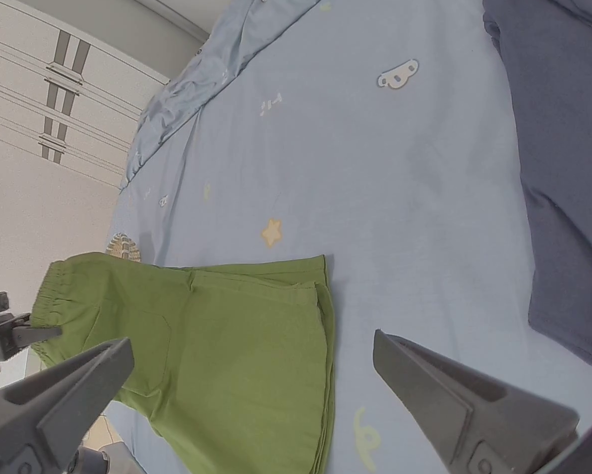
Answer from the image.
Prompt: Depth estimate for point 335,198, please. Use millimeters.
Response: 275 millimeters

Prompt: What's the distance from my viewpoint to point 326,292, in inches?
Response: 9.4 inches

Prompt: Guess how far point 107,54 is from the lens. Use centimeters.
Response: 89.3 centimeters

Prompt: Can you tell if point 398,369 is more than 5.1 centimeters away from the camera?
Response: yes

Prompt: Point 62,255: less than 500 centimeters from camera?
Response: yes

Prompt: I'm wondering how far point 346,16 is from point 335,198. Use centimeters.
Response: 33.0 centimeters

